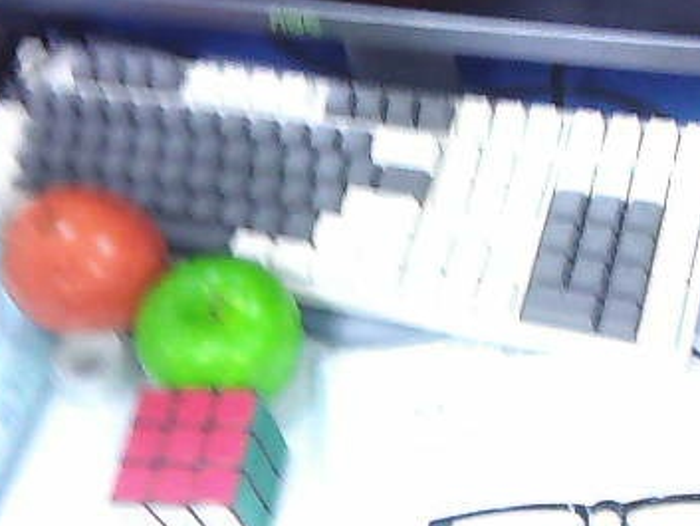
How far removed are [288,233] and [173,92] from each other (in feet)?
0.445

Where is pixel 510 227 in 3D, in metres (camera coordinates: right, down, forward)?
(0.083, -0.019, 0.461)

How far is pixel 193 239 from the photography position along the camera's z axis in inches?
19.49

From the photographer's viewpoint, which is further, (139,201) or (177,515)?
(139,201)

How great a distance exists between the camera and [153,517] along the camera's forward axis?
15.97 inches

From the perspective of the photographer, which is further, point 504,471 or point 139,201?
point 139,201

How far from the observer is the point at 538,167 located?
0.470 meters

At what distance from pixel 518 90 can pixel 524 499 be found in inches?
9.14

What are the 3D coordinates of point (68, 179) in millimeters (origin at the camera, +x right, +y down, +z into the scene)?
(-161, -47, 540)

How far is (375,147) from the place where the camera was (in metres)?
0.501

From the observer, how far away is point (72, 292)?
44.6 centimetres

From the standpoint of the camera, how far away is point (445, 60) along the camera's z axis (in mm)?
507

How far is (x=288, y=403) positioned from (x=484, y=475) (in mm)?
112

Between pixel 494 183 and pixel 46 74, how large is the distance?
0.981 feet

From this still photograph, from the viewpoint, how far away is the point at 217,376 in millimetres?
424

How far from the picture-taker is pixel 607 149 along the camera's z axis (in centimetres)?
46.4

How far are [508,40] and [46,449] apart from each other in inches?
12.39

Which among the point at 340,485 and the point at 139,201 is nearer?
the point at 340,485

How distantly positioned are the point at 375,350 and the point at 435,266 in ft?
0.183

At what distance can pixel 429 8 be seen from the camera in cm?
35.2

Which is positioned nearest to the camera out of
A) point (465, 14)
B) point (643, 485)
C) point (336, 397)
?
point (465, 14)

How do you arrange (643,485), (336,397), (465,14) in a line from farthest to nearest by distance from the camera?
1. (336,397)
2. (643,485)
3. (465,14)

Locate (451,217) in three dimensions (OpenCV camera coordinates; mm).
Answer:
(53, -24, 472)
